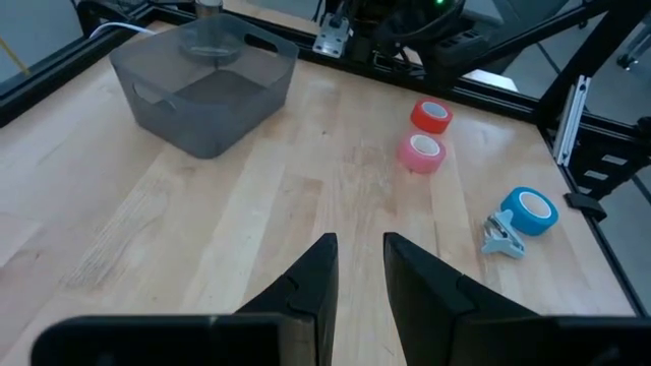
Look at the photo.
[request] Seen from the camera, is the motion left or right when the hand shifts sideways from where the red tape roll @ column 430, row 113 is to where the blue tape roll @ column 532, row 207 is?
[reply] Right.
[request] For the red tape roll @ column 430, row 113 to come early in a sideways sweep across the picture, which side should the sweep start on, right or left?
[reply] Right.
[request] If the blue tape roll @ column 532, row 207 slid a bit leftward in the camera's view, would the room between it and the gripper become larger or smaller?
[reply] Smaller.
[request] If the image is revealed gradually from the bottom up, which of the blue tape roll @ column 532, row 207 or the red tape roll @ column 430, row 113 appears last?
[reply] The red tape roll.
